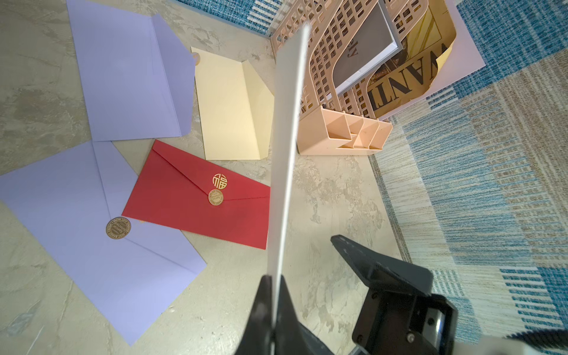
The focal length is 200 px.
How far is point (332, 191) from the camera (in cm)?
49.8
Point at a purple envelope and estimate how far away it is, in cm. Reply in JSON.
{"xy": [137, 63], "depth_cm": 31.5}
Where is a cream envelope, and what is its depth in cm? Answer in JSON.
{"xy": [235, 99], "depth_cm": 40.7}
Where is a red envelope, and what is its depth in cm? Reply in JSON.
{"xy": [168, 200], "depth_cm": 28.5}
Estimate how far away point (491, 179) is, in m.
0.48
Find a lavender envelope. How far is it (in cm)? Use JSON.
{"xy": [66, 194], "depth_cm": 22.7}
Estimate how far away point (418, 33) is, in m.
0.47
